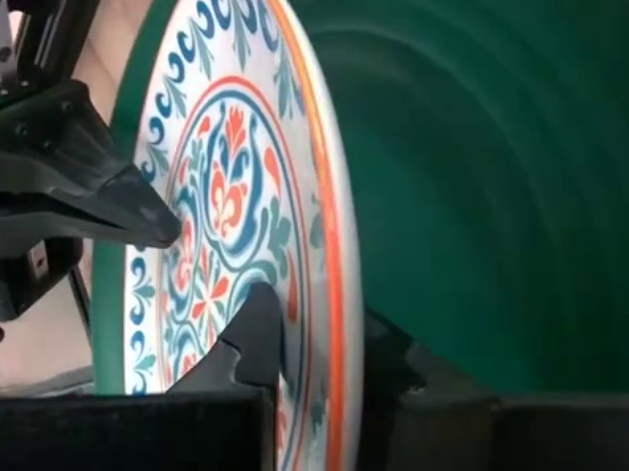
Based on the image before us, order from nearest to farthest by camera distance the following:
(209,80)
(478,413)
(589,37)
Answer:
1. (478,413)
2. (589,37)
3. (209,80)

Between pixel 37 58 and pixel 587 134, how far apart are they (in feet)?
1.129

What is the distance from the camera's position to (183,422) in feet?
0.112

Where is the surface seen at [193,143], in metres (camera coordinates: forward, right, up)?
(0.169, -0.048, 0.037)

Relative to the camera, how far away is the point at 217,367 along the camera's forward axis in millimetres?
65

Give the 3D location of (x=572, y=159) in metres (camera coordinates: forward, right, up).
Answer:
(0.103, 0.059, 0.018)

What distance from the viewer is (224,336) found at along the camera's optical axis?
2.99 inches

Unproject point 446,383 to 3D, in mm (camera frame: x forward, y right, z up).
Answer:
(63, 19, -21)

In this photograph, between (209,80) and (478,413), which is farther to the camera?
(209,80)

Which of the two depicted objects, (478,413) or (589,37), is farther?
(589,37)

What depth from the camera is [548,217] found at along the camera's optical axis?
0.107 meters

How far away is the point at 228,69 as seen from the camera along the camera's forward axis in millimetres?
142

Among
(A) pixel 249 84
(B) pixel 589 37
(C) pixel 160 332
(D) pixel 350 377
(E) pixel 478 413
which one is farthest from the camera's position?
(C) pixel 160 332

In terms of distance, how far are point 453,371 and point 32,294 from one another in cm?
24.4

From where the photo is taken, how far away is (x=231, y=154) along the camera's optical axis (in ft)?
0.484

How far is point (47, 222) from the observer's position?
0.175m

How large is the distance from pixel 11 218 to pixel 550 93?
0.652 feet

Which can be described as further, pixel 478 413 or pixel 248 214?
pixel 248 214

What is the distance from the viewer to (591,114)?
100 mm

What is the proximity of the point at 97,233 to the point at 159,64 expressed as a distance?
7.6 centimetres

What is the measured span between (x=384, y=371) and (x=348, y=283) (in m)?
0.014

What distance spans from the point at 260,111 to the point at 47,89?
111mm

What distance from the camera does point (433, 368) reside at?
68mm
